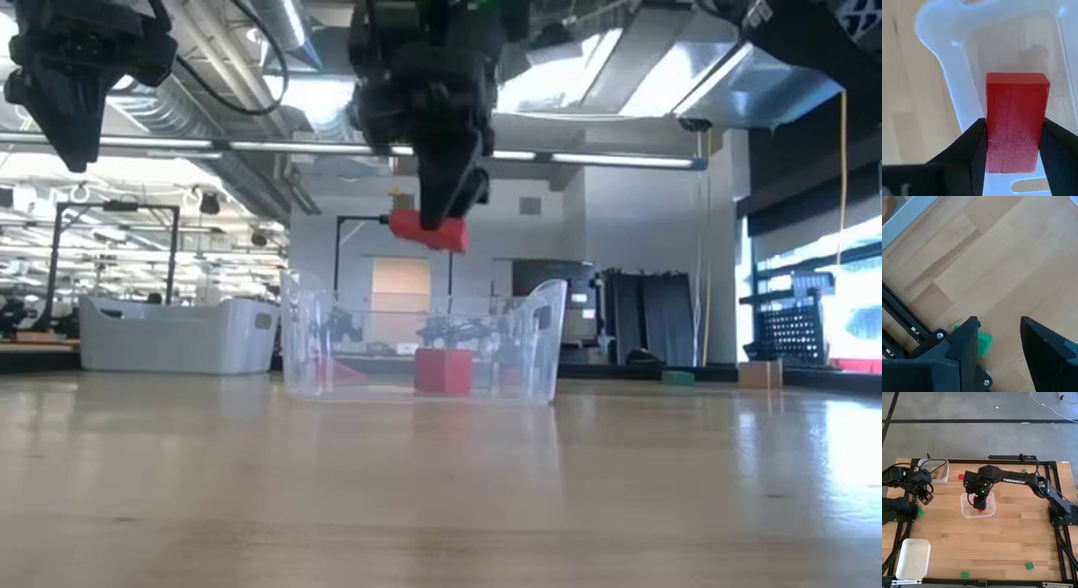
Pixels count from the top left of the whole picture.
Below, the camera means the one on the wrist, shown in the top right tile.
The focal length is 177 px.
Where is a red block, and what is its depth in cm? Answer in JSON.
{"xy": [1016, 120], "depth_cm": 8.7}
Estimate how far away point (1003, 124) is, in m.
0.088
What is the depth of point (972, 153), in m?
0.065
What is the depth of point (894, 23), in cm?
23.9
